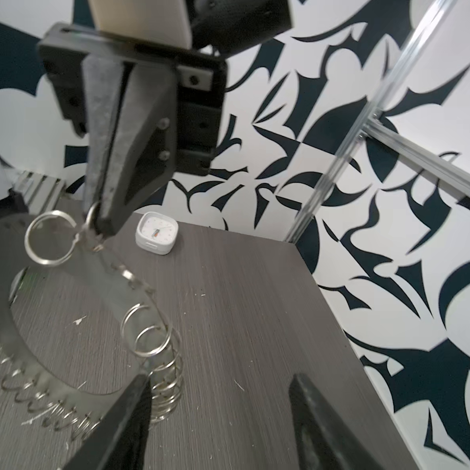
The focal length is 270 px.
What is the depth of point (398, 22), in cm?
63.2
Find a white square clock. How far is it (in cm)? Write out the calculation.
Pixel: (156, 227)
Opposite edges: (137, 225), (175, 240)
Size in the image = √((175 − 137)² + (240 − 225)²) = 41 px
Actual size ≈ 9.4 cm
Depth = focal length × actual size / size in the image = 270 × 9.4 / 41 = 61.9 cm
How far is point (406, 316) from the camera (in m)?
0.587
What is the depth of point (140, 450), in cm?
6.2
